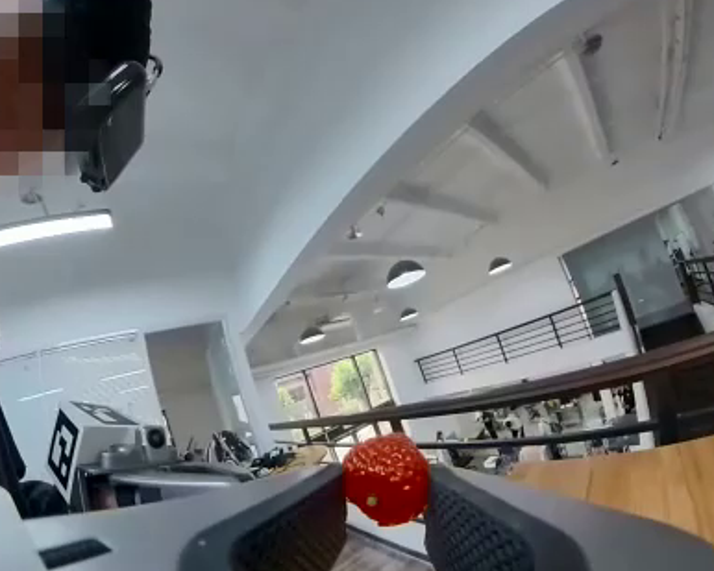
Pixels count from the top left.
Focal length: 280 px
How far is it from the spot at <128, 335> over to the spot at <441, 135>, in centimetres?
295 centimeters or so.
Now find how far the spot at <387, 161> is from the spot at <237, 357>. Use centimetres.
Somewhere around 242 centimeters.
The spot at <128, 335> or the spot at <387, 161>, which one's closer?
The spot at <387, 161> is closer.
